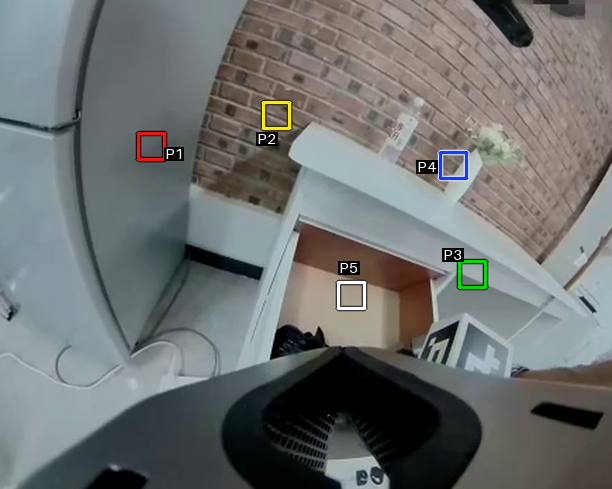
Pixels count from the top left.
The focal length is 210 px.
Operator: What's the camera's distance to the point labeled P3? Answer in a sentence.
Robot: The camera is 33.3 cm from the point labeled P3.
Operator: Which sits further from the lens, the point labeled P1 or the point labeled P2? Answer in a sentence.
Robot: The point labeled P2 is further.
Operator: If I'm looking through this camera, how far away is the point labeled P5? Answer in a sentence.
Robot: The camera is 40.6 cm from the point labeled P5.
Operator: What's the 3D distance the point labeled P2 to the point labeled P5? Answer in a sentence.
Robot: It comes to 62.6 cm.
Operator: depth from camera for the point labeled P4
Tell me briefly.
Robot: Approximately 72.3 cm.
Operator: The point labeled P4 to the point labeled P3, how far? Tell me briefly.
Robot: Best guess: 62.5 cm.
